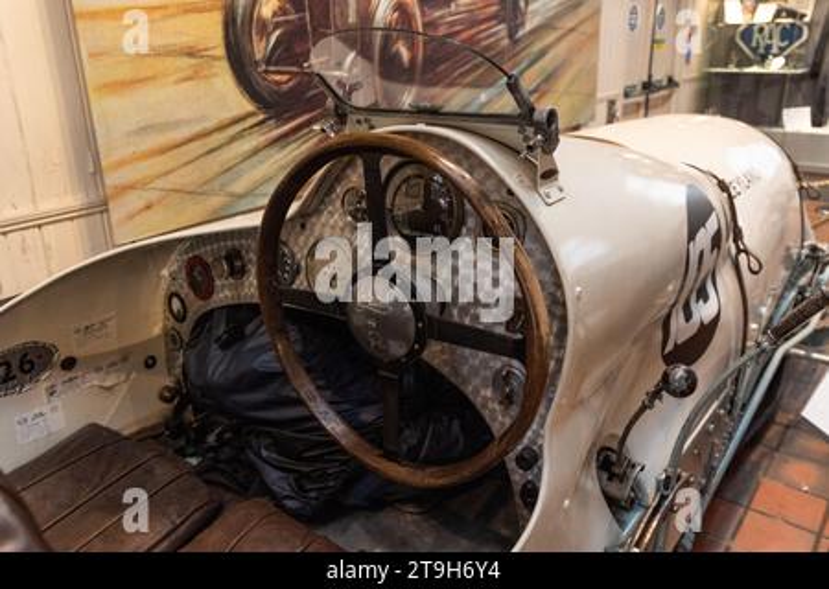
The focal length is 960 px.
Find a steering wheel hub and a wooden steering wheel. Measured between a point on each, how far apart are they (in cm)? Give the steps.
Steering wheel hub: pixel (387, 324), depth ≈ 114.8 cm
Wooden steering wheel: pixel (419, 321), depth ≈ 113.1 cm
Difference in the image plane ≈ 3.8 cm
Depth difference = 114.8 - 113.1 = 1.7 cm
Straight-line distance = sqrt(difference in the image plane^2 + depth difference^2) = sqrt(3.8^2 + 1.7^2) = 4.2 cm
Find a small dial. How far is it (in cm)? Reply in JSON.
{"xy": [422, 203], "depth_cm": 115.3}
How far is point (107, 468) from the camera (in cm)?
138.2
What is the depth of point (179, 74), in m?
1.620
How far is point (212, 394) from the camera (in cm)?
142.1
